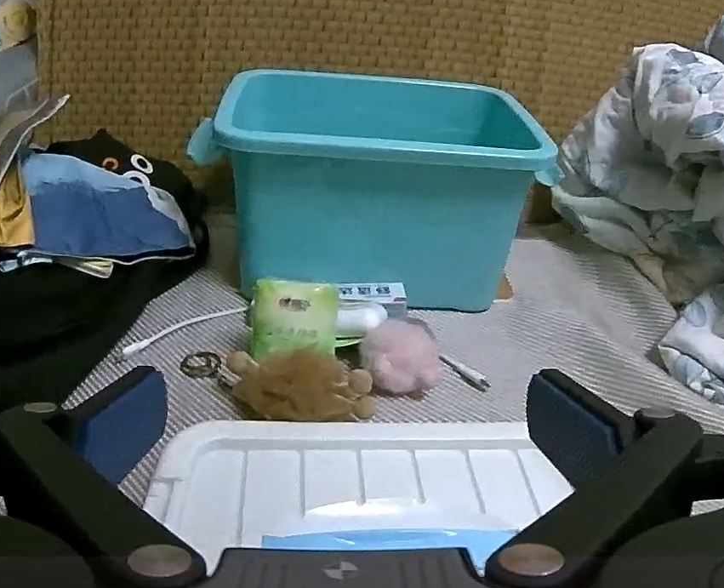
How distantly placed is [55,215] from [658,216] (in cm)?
54.6

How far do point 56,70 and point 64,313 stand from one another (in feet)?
1.126

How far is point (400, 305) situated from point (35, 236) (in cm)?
29.2

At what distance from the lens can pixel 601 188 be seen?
1.990ft

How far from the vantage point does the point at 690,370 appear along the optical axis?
449mm

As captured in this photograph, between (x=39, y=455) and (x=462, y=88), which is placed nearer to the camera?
(x=39, y=455)

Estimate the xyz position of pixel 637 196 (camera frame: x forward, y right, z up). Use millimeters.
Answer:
(579, 271, 90)

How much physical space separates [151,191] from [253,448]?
30.4 cm

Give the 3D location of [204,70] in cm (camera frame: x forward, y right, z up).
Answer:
(64.6, -17.1, 24.0)

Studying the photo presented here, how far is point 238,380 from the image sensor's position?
401 millimetres

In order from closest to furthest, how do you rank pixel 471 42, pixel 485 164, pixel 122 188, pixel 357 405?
1. pixel 357 405
2. pixel 485 164
3. pixel 122 188
4. pixel 471 42

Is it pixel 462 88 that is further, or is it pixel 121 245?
pixel 462 88

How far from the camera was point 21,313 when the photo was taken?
1.372 ft

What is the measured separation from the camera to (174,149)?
681 millimetres

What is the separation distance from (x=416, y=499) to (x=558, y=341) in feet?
0.737

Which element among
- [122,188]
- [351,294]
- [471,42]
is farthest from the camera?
[471,42]

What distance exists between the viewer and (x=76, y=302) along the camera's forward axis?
45.5 cm

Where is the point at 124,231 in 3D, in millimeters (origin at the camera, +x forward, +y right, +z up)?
(515, -202, 50)

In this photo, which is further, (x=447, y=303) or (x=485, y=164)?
(x=447, y=303)

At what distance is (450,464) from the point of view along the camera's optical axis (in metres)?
0.371

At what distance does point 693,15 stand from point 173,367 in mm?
726

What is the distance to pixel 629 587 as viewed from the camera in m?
0.056

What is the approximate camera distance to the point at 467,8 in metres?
0.647
